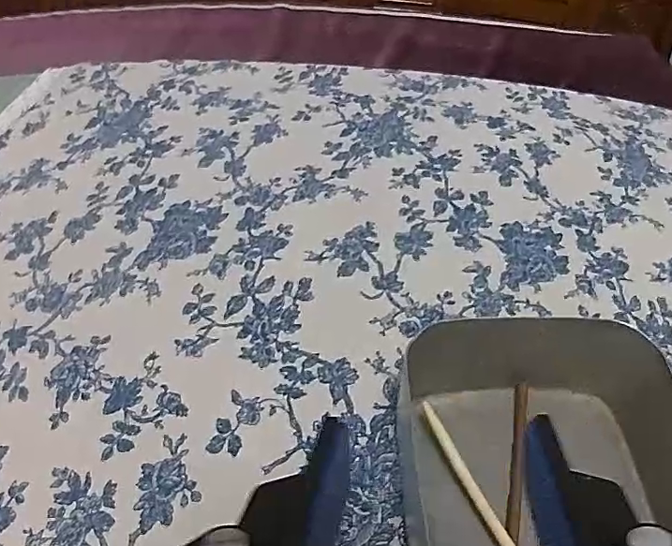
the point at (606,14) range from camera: 41.5in
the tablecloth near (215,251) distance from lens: 14.1in
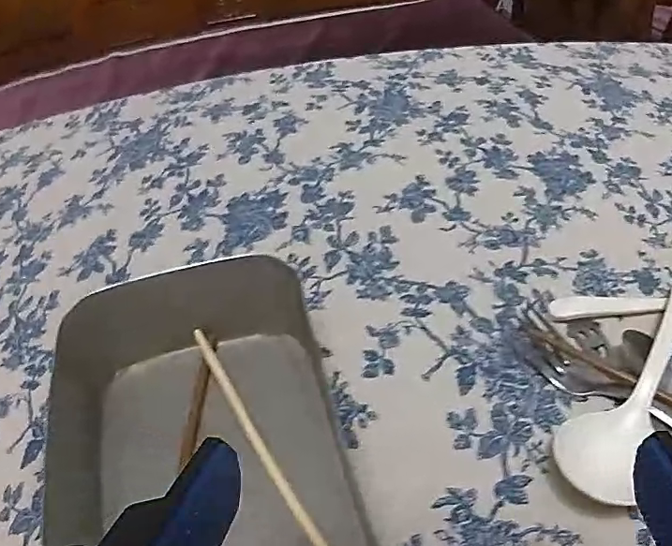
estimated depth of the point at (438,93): 20.9in
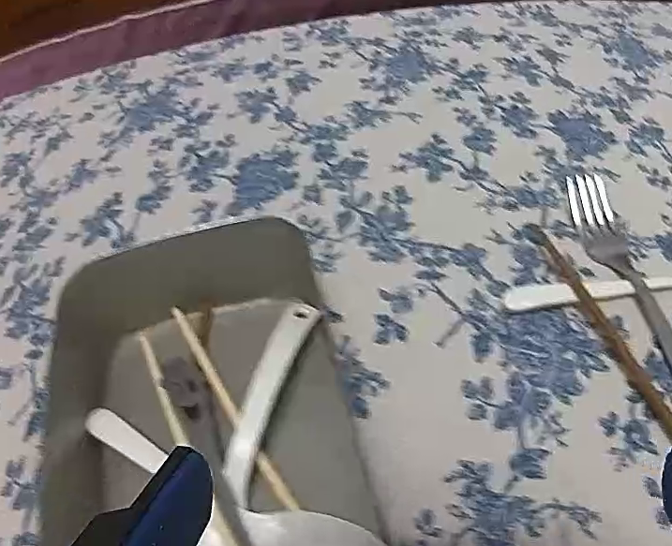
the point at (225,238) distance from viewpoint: 10.7in
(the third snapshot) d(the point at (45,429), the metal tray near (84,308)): 3.0in
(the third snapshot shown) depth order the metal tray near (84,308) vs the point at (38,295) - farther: The point at (38,295)
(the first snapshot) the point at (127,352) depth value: 11.6in
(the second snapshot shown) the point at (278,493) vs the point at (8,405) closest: The point at (278,493)
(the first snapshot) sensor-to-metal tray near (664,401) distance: 8.9in
